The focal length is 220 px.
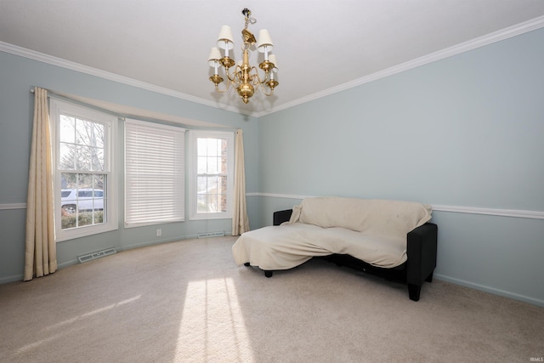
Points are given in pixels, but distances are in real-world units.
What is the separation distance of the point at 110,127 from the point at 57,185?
1150mm

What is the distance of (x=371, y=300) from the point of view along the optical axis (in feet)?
7.11

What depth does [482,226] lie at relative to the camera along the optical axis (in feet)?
7.81

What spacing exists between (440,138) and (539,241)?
1.31 m

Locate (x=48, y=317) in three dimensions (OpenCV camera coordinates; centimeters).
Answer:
(-189, 115, 189)

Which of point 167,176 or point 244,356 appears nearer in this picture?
point 244,356

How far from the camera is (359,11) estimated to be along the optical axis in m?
2.01

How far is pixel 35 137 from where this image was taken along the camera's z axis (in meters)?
2.61

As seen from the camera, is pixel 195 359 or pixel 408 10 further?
pixel 408 10

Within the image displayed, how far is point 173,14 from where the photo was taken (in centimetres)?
204

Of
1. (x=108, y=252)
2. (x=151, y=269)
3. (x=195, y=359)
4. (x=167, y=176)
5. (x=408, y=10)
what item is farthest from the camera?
(x=167, y=176)

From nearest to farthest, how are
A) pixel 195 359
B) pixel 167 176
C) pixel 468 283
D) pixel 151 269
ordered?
1. pixel 195 359
2. pixel 468 283
3. pixel 151 269
4. pixel 167 176

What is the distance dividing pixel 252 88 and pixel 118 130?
293 cm

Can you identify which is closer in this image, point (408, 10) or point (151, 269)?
point (408, 10)

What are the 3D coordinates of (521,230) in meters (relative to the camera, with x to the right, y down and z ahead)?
(2.43, 0.48, 2.18)

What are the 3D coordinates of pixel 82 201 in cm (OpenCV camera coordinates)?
(-274, 28, 324)

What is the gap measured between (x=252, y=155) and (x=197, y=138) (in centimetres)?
122

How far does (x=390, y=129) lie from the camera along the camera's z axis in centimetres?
305

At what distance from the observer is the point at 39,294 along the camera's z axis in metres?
2.26

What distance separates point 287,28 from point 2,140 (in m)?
3.33

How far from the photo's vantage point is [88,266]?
2.99 meters

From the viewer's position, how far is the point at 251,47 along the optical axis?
99.0 inches

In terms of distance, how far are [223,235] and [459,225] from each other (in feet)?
12.5
